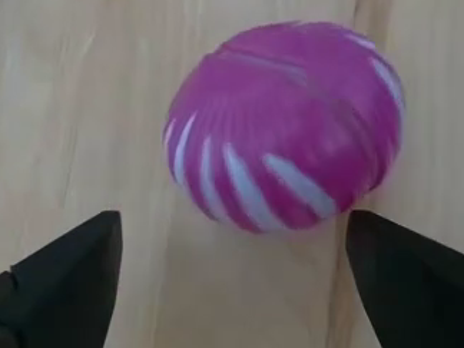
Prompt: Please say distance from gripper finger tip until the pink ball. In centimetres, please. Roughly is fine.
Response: 3

